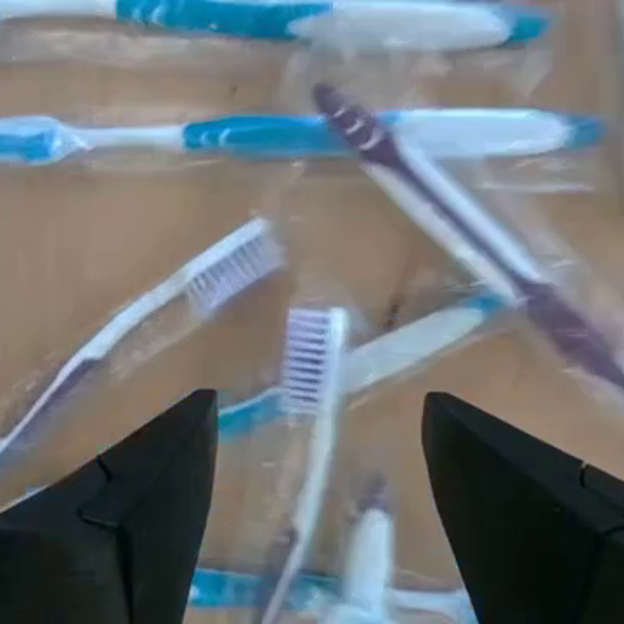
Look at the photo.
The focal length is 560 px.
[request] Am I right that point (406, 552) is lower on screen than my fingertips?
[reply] Yes.
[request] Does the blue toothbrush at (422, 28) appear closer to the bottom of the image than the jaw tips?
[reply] No.
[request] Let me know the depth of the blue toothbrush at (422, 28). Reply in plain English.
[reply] Roughly 15.3 cm from the viewpoint.
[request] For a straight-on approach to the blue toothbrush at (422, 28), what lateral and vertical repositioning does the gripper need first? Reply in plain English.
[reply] Adjust 3.2 cm to the right and 7.8 cm up.
